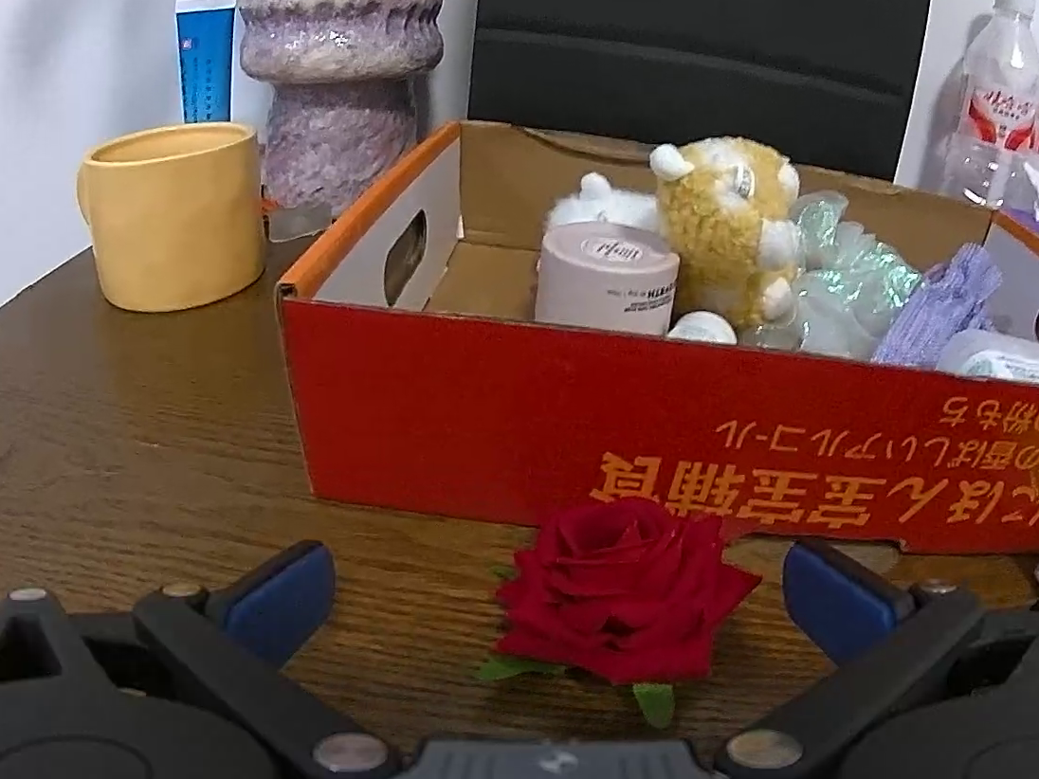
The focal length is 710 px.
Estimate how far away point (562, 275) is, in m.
0.264
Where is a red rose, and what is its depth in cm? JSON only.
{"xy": [622, 588], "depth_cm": 15.3}
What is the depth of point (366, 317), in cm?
17.1
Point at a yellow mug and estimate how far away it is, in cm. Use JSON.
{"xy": [169, 204], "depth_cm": 28.5}
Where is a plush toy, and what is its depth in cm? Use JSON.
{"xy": [727, 195], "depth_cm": 24.8}
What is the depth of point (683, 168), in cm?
25.1
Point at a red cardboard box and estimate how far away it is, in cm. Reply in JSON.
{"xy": [432, 400], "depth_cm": 18.4}
